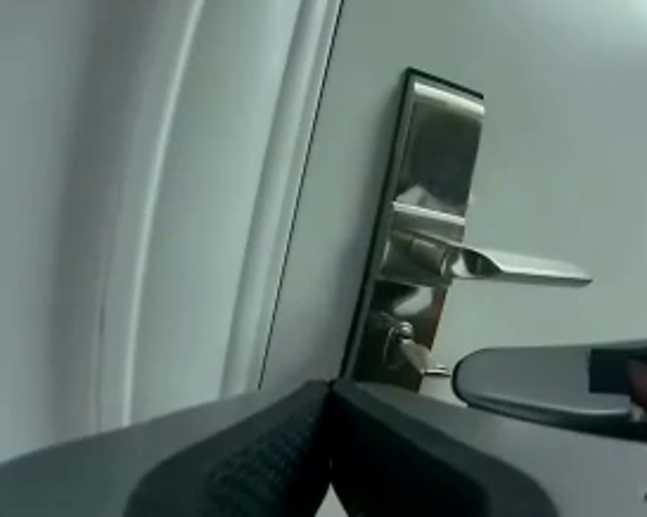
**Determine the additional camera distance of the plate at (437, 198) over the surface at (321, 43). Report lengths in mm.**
36

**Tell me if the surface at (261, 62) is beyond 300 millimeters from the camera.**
No

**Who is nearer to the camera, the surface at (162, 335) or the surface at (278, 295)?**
surface at (162, 335)

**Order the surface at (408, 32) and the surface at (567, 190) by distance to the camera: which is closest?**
surface at (408, 32)

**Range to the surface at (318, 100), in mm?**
228

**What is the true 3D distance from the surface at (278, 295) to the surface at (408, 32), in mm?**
216

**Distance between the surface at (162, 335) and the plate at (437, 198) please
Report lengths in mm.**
209

